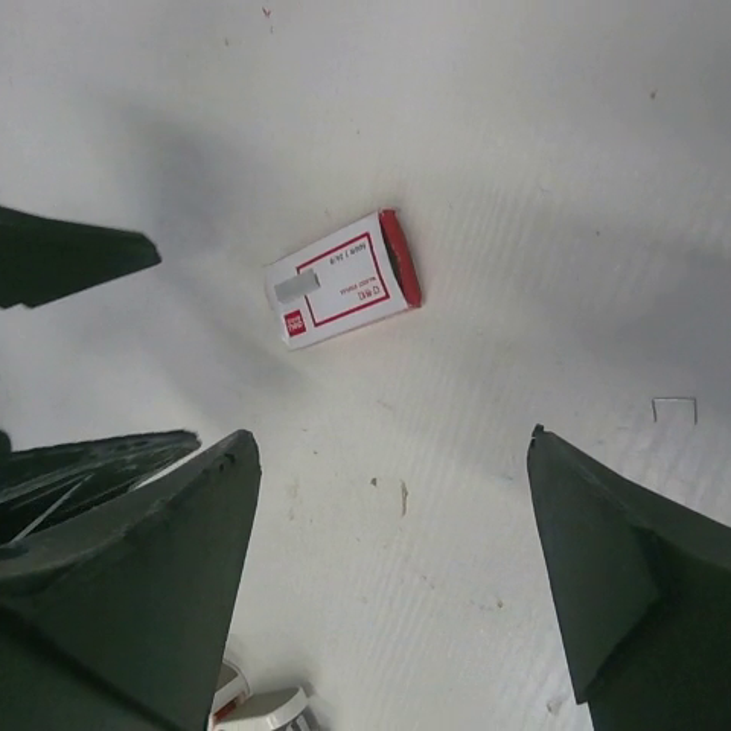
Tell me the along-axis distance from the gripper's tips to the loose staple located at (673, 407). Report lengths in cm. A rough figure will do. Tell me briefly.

Close to 3 centimeters.

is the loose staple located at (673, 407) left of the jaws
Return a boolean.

false

